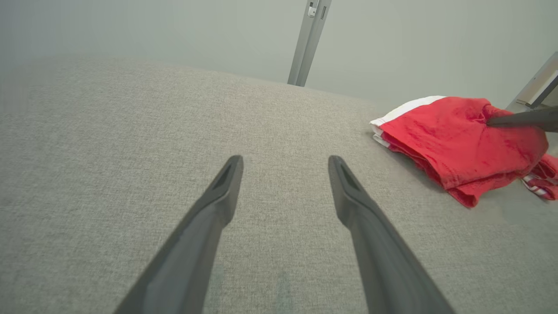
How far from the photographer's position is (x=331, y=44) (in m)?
0.70

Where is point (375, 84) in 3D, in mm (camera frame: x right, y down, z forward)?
(358, -244, 803)

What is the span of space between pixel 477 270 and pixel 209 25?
762mm

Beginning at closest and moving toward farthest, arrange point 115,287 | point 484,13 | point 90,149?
1. point 115,287
2. point 90,149
3. point 484,13

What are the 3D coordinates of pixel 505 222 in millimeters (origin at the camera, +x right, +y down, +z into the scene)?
(280, 92, 250)

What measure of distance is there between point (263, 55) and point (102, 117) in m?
0.56

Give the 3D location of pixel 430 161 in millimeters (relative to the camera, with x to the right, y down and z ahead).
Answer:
(183, 15, 257)

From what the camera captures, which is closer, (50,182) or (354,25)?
(50,182)

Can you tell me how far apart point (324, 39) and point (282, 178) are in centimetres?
62.5

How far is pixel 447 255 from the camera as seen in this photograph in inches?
7.76

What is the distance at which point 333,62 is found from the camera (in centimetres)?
73.7

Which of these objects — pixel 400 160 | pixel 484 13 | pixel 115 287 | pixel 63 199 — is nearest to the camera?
pixel 115 287

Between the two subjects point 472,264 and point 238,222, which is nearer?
point 238,222

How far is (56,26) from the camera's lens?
0.58 meters

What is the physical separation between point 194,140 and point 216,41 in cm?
54.2

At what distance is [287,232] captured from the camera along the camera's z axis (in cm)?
17.8

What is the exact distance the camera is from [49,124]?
0.21m

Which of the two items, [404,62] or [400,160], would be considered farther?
[404,62]

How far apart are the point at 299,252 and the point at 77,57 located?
46.6 centimetres

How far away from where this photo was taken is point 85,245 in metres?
0.14

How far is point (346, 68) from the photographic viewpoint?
755mm

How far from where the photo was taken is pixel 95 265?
0.13 m

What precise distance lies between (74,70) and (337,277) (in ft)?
1.43
